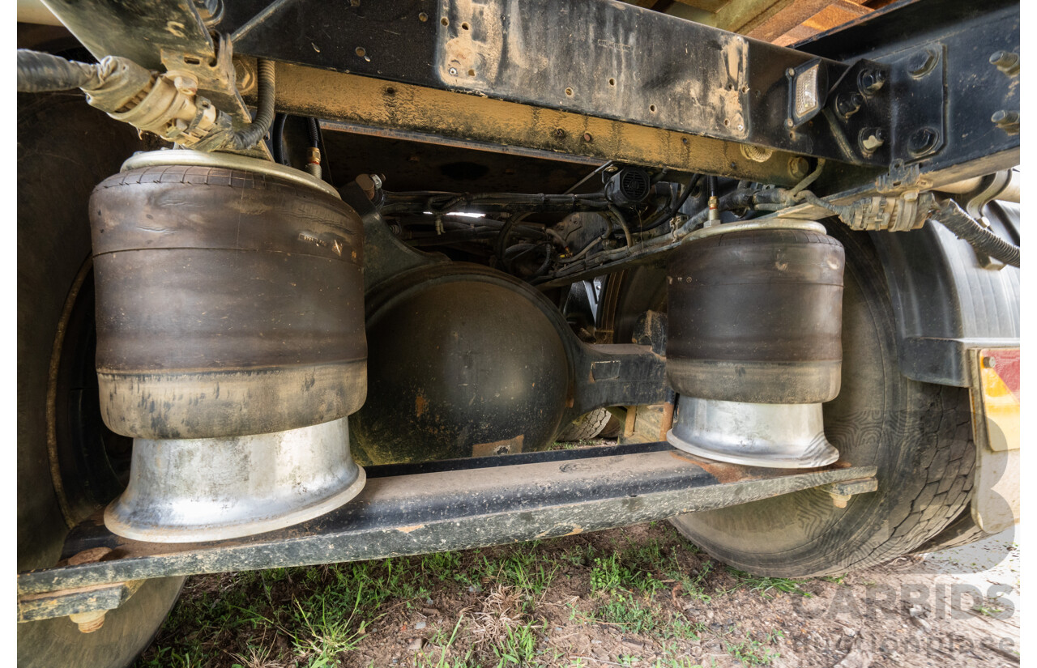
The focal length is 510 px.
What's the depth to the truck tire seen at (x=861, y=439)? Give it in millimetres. I'd say 965mm.
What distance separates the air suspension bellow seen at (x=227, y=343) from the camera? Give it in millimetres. It's about 585mm away.
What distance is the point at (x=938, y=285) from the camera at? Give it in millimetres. Looks like 878mm.
